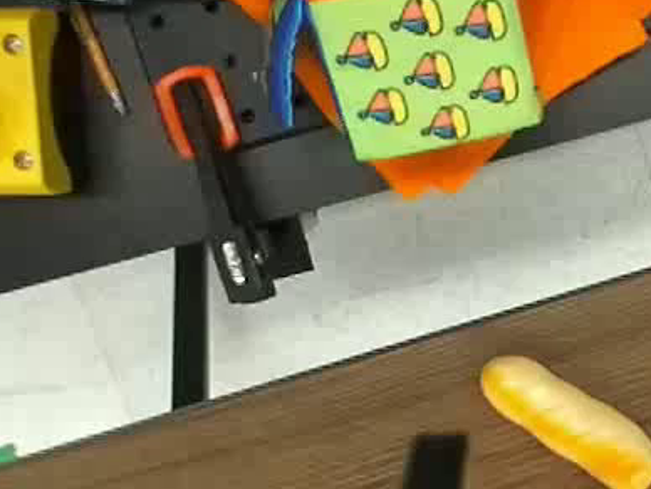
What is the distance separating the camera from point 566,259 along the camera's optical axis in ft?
4.125

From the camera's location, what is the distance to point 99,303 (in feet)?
4.401

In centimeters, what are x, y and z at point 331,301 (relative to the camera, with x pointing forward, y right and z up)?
(129.9, 0.8, -5.9)

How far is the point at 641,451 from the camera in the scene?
1.863 feet

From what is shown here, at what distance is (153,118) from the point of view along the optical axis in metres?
0.616

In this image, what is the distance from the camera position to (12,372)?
1366 mm

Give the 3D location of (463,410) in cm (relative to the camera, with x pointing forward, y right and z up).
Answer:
(60.6, 6.8, -8.2)

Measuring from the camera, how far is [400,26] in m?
0.535

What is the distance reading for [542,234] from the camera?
1258 millimetres

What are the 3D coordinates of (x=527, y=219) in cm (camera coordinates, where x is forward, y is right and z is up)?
(125.9, 20.6, 2.7)

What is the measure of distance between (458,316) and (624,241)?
190 millimetres

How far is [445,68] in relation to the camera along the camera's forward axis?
1.762 ft

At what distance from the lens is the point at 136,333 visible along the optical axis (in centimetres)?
134.0

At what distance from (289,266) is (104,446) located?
0.125 meters
